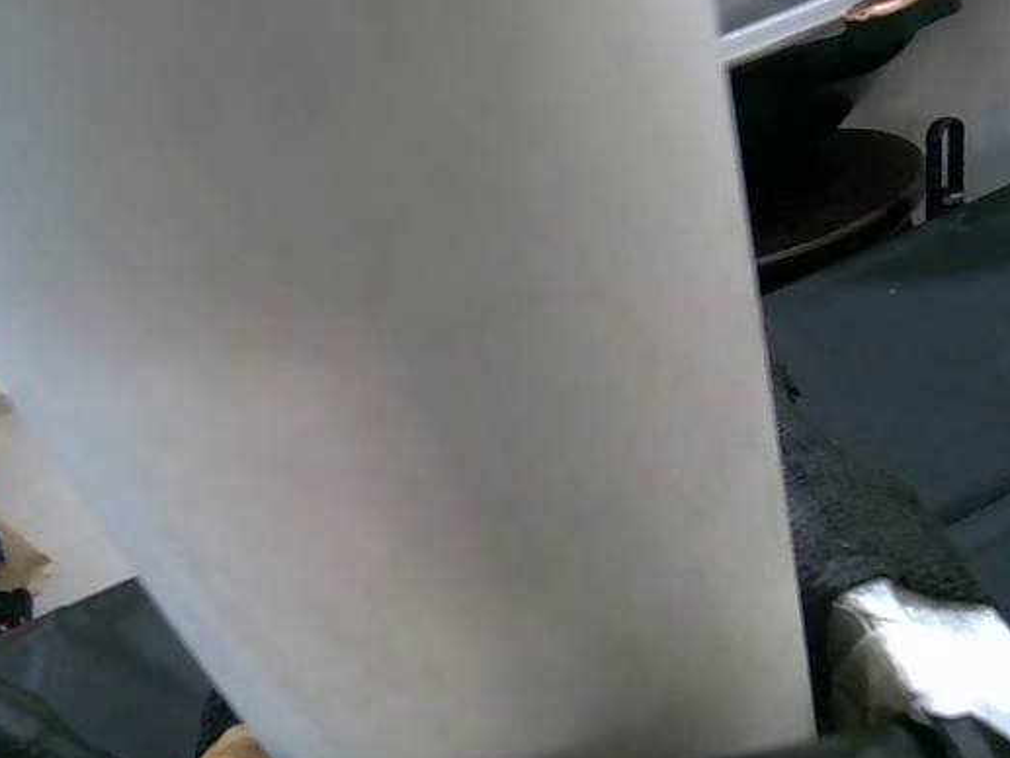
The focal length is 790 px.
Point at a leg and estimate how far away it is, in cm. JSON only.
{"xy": [383, 358], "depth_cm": 4.9}
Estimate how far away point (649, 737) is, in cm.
6.7
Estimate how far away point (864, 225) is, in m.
0.50
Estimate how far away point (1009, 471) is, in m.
0.28
